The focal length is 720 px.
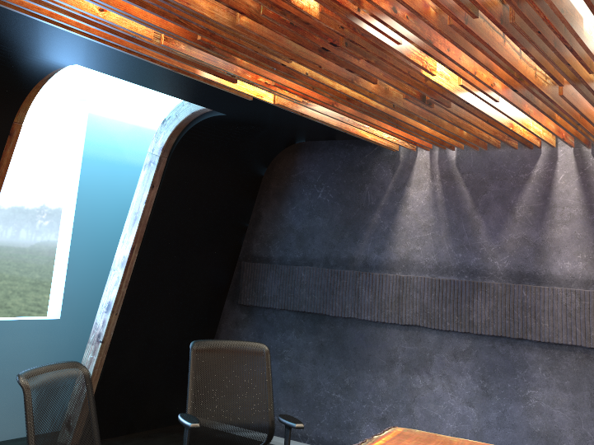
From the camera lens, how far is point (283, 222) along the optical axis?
7937 millimetres

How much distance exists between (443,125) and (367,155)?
1.69 m

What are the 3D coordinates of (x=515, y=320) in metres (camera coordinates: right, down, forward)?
(1.87, 0.82, 6.55)

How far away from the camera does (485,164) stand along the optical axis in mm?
6789

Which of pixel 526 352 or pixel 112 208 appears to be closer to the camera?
pixel 526 352

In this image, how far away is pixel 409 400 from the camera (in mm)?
7038

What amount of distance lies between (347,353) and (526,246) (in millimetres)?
2035

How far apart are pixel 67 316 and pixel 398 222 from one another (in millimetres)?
3426

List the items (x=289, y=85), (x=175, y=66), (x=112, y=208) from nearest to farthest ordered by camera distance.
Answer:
1. (x=175, y=66)
2. (x=289, y=85)
3. (x=112, y=208)

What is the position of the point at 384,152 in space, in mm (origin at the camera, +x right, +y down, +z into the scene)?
(885, -710, 7354)

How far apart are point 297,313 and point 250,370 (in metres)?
2.70

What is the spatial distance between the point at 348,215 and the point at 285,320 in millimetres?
1295

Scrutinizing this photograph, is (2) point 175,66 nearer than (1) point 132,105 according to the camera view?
Yes

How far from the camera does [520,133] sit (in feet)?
19.4

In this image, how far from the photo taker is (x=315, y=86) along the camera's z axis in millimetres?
4717

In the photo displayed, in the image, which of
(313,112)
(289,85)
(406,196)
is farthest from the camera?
(406,196)

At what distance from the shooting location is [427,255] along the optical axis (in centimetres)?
704

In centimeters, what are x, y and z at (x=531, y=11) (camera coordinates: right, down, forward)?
(107, -95, 323)

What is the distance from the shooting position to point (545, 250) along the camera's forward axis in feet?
21.2

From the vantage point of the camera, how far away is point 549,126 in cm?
562

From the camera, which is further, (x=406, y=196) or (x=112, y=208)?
(x=112, y=208)

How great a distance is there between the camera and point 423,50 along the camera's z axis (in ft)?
12.4

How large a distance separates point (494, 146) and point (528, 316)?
1.46 m
